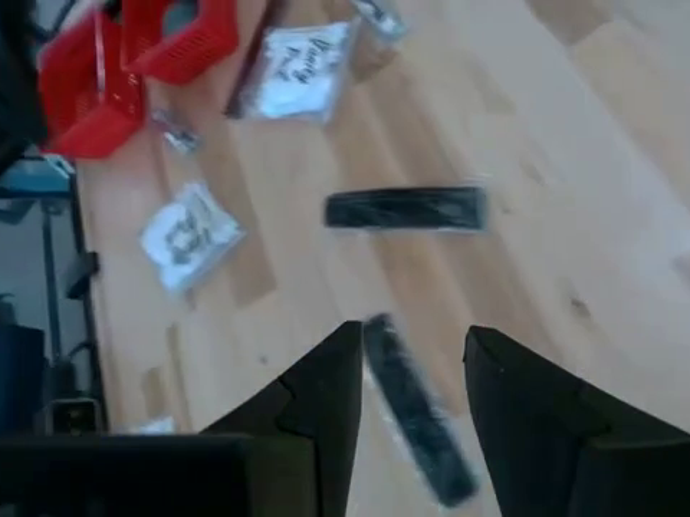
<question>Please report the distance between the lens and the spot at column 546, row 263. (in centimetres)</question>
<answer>27.2</answer>
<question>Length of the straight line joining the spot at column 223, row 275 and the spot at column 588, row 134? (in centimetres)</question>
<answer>30.4</answer>
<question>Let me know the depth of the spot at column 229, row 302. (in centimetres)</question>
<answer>40.5</answer>
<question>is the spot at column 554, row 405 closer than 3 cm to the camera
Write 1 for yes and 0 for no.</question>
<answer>0</answer>
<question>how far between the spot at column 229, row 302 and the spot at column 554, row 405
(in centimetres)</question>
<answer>36.4</answer>
